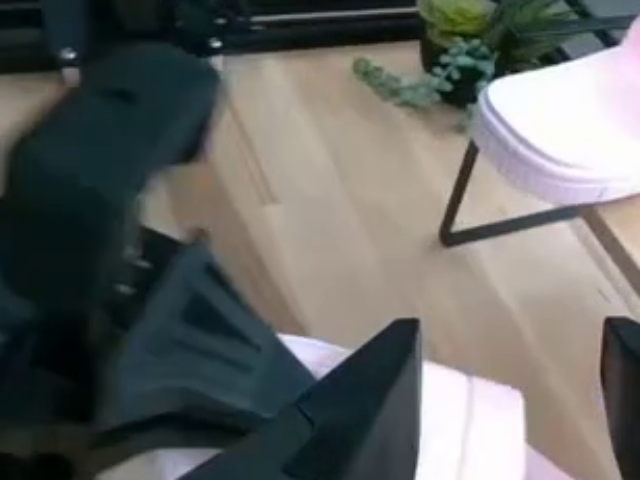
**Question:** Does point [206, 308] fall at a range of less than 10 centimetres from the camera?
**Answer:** No.

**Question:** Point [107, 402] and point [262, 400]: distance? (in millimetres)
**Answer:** 47 millimetres.

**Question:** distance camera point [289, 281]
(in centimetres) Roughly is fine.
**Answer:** 46 centimetres.

